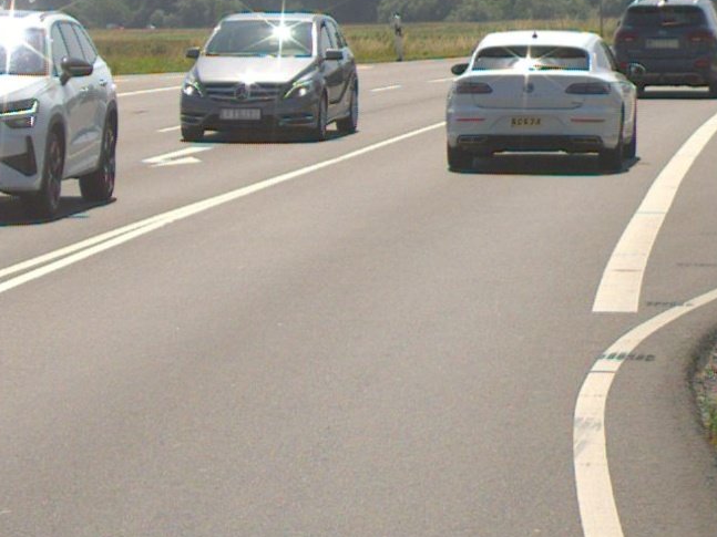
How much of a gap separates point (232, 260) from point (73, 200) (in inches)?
230

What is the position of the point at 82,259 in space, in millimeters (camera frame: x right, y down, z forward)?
(-1812, -60, 24972)

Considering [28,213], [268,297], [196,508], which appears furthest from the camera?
[28,213]

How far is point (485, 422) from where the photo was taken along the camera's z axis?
50.2 feet

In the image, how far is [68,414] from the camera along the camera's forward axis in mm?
15496

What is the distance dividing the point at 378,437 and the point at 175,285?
8306 mm

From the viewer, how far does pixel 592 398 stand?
639 inches

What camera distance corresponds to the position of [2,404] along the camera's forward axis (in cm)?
1595

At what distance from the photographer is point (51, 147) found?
30195mm

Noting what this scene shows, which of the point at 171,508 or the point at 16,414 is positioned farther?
the point at 16,414

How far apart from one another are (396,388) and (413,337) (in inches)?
102

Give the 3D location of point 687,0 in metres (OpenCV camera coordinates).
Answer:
(5.48, -4.43, 63.05)

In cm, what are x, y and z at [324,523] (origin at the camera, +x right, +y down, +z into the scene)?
(-11, 80, 1212)

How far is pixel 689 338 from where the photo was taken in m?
19.5

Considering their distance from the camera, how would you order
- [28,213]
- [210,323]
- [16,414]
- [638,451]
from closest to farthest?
[638,451] < [16,414] < [210,323] < [28,213]

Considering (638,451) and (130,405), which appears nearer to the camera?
(638,451)

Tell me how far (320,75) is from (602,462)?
33398 mm

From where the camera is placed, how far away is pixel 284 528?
12.0 metres

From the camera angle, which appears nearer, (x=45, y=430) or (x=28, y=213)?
(x=45, y=430)

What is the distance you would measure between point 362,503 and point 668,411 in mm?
3386

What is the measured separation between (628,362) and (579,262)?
22.8 feet

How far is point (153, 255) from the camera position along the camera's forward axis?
83.6 ft

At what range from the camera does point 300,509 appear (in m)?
12.5
